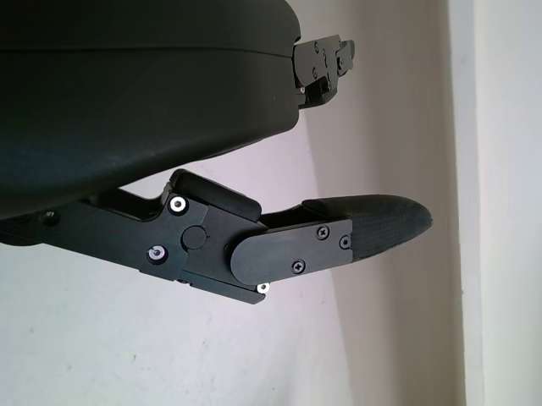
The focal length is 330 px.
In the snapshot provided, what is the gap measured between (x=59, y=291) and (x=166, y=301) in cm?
5.7

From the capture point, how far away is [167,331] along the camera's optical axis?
7.14 inches

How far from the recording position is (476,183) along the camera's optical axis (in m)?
0.293

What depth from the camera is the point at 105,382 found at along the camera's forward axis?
0.150 m

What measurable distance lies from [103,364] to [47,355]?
2.6 centimetres

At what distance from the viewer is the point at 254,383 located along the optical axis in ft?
0.783

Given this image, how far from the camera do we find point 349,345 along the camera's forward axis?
1.251ft

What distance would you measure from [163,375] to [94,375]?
0.129 ft

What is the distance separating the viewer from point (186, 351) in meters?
0.191

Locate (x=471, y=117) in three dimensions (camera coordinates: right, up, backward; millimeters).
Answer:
(169, 70, -277)

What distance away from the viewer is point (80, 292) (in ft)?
0.474

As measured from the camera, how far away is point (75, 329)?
0.465 feet

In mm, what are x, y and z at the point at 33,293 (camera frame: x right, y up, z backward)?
(-94, -37, -130)

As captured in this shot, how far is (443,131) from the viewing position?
0.947 ft

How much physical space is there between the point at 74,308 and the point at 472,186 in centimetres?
31.1

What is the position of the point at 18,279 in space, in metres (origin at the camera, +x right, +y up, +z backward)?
(-0.097, -0.031, -0.126)

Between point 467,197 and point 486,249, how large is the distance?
0.055m

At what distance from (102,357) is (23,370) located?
0.102 feet
